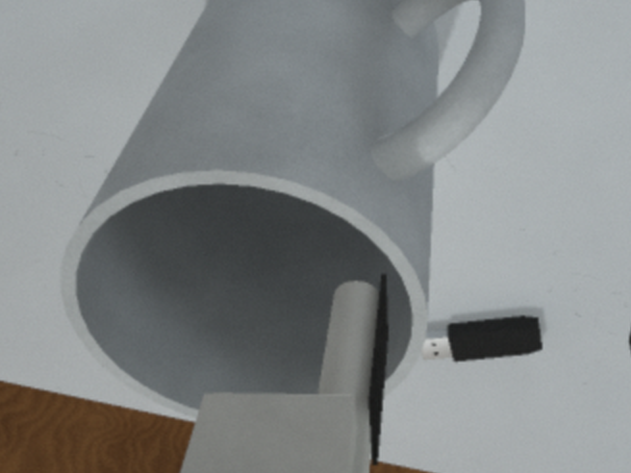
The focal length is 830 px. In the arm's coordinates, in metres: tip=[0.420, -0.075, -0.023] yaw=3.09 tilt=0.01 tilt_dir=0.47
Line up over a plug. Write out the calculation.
Plug: pixel (483, 339)
Going straight down, the gripper lands at: (496, 93)
Gap right in the picture ≈ 0.007 m
Gap up in the picture ≈ -0.162 m
Picture right, in the arm's axes = (cos(yaw), sin(yaw)) = (cos(3.09), sin(3.09)) = (-0.999, 0.052)
Picture up, in the arm's axes = (-sin(yaw), cos(yaw)) = (-0.052, -0.999)
Move = gap right × picture right + gap up × picture up = 0.007 × (-0.999, 0.052) + (-0.162) × (-0.052, -0.999) = (0.001, 0.162) m
Target = tip + move = (0.420, -0.075) + (0.001, 0.162) = (0.421, 0.087) m
Distance to move = √(0.001² + 0.162²) = 0.162 m
Lined up already (within 0.02 m)? 0.162 ≥ 0.02, so no
